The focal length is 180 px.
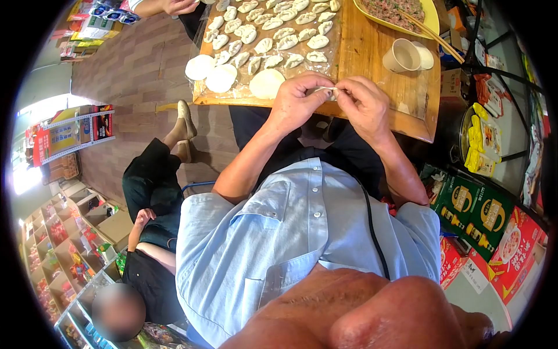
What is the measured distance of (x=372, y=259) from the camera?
19.5 cm

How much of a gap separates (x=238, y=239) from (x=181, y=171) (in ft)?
4.100

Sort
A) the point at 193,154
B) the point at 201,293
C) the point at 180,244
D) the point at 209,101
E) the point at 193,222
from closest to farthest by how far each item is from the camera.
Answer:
the point at 201,293 → the point at 180,244 → the point at 193,222 → the point at 209,101 → the point at 193,154

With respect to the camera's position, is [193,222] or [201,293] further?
[193,222]

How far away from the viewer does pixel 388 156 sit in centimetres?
28.5

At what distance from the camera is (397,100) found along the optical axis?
339 millimetres

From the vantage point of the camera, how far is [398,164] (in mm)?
294

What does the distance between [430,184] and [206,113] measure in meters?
1.466

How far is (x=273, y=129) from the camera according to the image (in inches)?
11.09

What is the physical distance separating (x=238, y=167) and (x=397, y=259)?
1.028 ft

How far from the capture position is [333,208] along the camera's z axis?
0.280 metres

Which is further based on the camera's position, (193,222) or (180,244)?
(193,222)

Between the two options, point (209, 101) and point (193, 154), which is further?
point (193, 154)

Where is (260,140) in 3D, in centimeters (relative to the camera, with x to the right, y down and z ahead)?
(-3.8, -6.4, 29.8)

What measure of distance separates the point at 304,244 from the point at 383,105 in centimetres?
23.0

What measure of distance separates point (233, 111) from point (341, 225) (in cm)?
44.5

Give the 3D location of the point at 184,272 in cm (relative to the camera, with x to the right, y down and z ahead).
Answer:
(-13.7, 13.1, 19.6)

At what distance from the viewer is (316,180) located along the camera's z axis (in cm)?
36.4

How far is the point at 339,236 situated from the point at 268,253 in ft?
0.317

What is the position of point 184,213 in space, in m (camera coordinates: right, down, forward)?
(-0.198, 0.071, 0.314)

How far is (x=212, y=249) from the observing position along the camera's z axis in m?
0.226

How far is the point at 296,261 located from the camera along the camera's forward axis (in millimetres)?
179

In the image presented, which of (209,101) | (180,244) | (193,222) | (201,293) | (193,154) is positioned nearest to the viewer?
(201,293)
